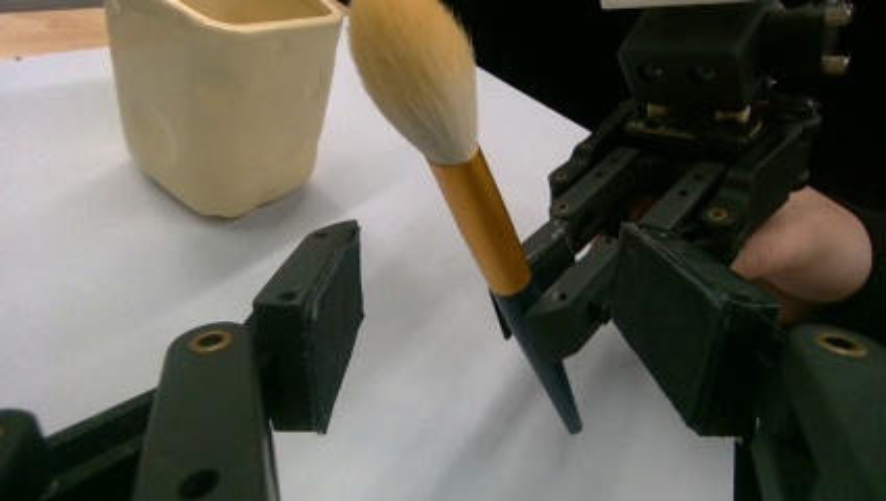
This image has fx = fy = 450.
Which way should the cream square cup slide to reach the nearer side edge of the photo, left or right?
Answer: left
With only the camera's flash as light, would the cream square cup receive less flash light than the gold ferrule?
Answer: yes
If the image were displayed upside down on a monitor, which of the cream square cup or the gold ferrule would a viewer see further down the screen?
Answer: the cream square cup
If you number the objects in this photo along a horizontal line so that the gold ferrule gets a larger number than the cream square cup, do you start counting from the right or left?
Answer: left
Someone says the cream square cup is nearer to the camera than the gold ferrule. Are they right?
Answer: no
